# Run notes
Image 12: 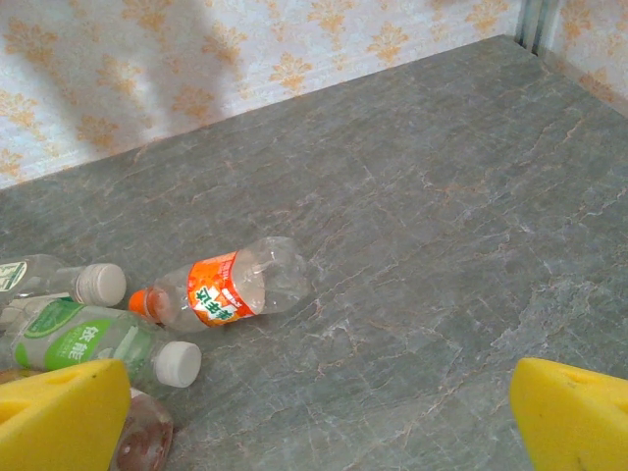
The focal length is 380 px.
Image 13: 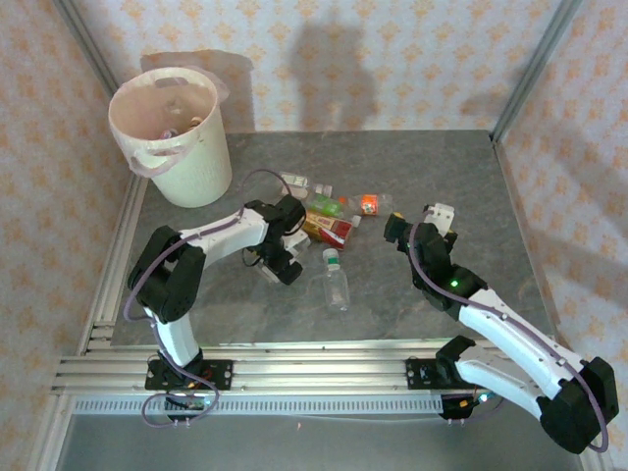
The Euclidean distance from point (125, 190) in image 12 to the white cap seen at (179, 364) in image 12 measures 30.7 centimeters.
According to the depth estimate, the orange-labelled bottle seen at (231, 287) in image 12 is 28.9 centimeters from the camera.
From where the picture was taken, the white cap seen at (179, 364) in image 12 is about 27.3 centimeters away.
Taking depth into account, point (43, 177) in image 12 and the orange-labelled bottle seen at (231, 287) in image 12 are 44.9 centimeters apart.
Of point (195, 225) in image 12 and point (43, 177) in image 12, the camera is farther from point (43, 177) in image 12.
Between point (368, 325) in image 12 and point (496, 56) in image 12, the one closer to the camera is point (368, 325) in image 12.
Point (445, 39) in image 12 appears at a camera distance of 54.4 centimeters.
